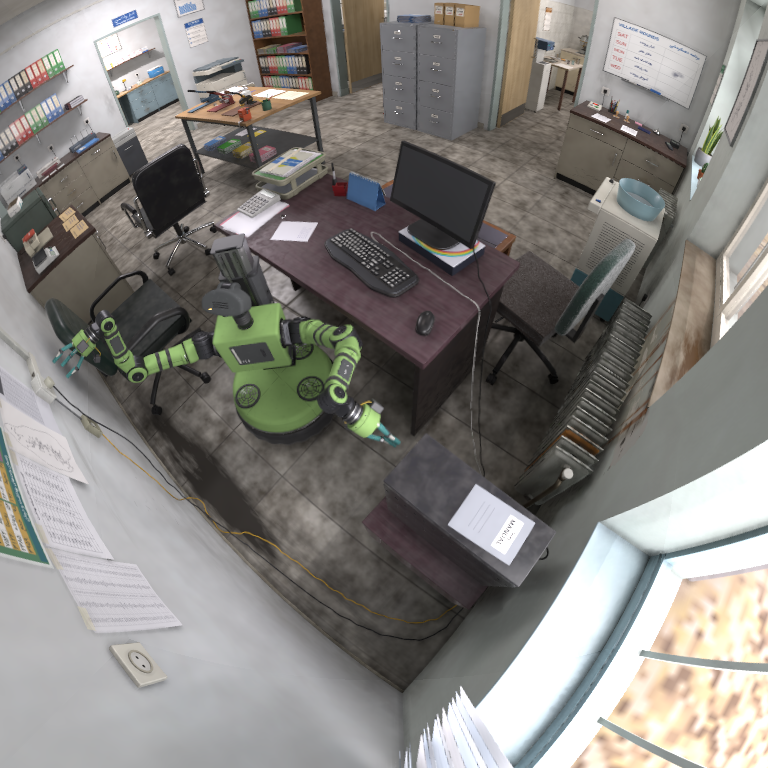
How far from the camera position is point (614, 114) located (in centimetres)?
252.4

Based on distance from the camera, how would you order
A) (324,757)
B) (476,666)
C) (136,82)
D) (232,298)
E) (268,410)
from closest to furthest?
(324,757), (476,666), (232,298), (268,410), (136,82)

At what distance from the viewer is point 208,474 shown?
5.999ft

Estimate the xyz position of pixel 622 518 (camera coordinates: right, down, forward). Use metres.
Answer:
(0.586, 0.331, 0.759)

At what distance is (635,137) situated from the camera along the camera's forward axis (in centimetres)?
224.2

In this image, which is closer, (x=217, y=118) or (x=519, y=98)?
(x=217, y=118)

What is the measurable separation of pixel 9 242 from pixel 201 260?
169.0 centimetres

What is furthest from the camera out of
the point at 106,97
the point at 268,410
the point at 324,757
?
the point at 106,97

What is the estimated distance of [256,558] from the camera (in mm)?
1614

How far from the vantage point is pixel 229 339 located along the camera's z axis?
1.346 metres

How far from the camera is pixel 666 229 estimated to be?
77.05 inches

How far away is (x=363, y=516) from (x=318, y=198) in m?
1.582

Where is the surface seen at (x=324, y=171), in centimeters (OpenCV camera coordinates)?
(-32.5, -116.1, 182.2)

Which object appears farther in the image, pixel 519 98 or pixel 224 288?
pixel 519 98

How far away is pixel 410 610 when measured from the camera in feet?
4.864

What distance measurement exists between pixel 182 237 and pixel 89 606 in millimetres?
2944

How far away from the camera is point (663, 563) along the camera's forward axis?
2.305ft

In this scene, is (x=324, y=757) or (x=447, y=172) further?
(x=447, y=172)

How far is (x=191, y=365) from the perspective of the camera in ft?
7.152

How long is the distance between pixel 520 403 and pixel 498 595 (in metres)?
1.049

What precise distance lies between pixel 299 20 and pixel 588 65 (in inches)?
159.87

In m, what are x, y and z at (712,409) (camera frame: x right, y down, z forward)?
(0.668, 0.052, 0.562)

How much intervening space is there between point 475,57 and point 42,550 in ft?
15.586
